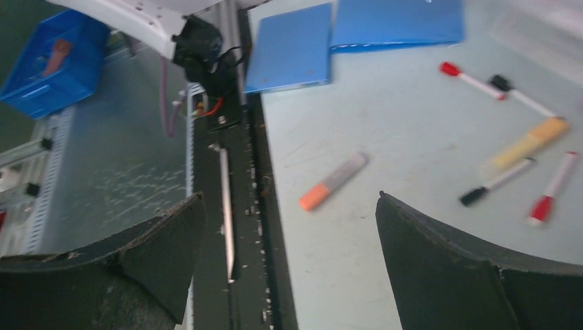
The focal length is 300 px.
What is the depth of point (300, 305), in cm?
39.0
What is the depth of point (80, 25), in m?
0.76
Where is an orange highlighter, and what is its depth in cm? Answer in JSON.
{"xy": [339, 177], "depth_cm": 44.1}
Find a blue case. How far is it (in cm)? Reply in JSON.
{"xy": [39, 94], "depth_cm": 70.7}
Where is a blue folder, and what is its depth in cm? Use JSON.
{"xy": [379, 24], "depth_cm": 54.7}
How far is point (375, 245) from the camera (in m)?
0.39
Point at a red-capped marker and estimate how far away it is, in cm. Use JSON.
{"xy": [448, 68], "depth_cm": 46.6}
